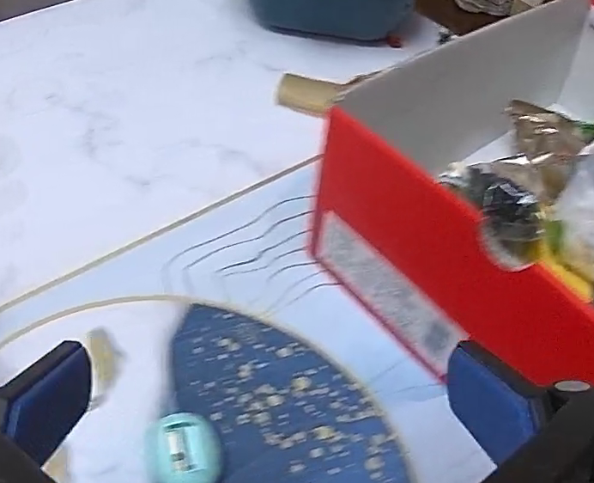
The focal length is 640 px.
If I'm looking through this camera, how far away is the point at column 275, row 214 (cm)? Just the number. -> 39.7
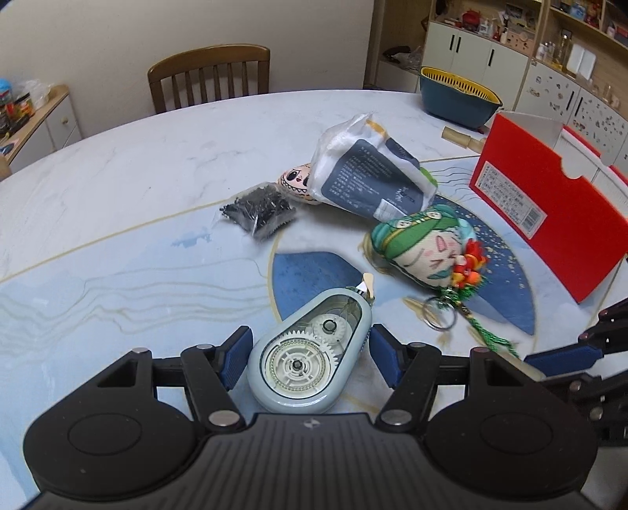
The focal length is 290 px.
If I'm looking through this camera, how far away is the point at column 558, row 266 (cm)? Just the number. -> 23.8
